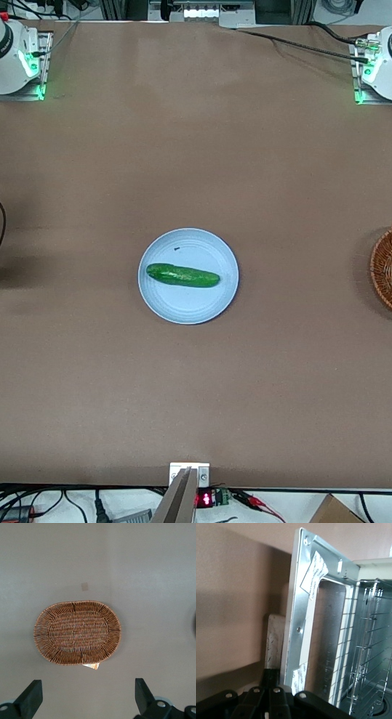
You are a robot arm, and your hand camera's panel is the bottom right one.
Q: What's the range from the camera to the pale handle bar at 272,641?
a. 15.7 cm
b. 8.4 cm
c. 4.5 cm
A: a
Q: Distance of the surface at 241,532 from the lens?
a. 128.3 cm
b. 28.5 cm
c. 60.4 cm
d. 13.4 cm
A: d
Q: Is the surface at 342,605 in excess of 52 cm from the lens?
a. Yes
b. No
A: b
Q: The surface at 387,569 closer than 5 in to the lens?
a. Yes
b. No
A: b
